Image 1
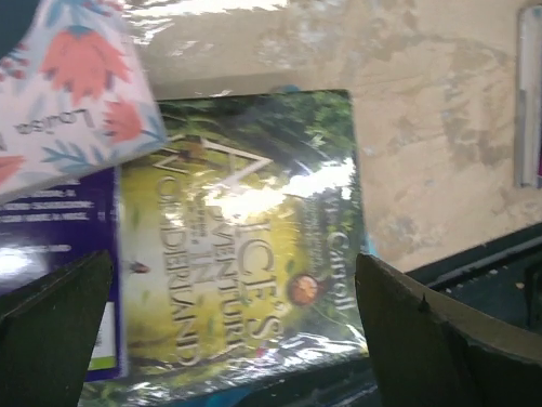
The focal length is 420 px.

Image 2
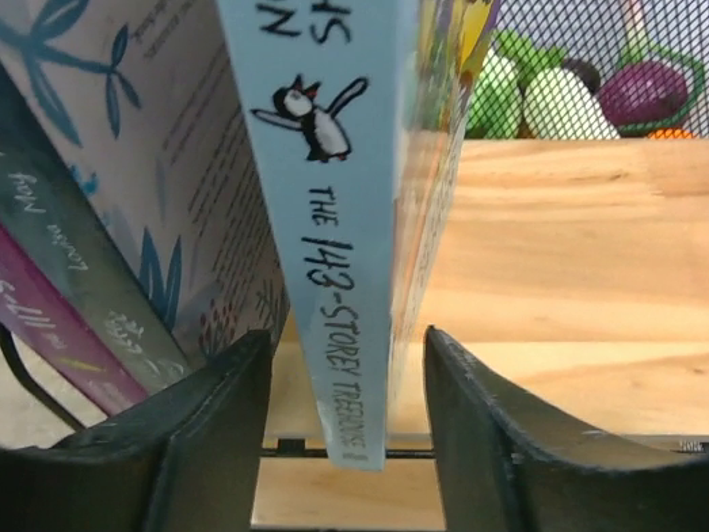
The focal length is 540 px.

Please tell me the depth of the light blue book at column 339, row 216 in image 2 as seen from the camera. It's about 0.076 m away.
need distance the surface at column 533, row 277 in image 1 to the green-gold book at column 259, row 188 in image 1 Looks like 0.342 m.
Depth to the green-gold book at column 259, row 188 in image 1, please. 0.217 m, roughly.
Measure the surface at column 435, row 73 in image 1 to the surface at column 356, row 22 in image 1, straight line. My estimate is 0.080 m.
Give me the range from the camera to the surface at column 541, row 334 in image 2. It's about 0.204 m away.
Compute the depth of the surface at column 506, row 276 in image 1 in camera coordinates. Roughly 0.409 m from the viewpoint.
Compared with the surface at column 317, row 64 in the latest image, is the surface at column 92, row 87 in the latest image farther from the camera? Yes
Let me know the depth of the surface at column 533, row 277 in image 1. Close to 0.420 m.
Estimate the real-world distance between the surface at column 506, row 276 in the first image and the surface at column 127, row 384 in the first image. I get 0.361 m.
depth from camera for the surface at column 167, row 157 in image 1 The depth is 0.202 m.
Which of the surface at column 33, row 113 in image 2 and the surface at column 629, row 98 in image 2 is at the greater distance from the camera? The surface at column 629, row 98 in image 2 is farther.
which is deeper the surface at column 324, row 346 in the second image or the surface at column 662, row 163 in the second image The surface at column 662, row 163 in the second image, by depth.
